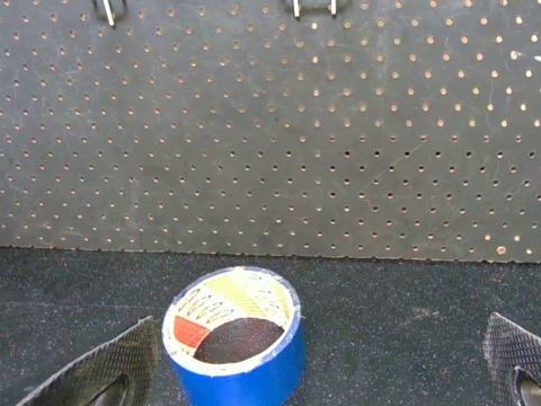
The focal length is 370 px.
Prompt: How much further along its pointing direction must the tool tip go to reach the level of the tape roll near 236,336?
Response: approximately 5.0 inches

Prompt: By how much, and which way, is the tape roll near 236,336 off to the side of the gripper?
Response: left: 2.7 inches

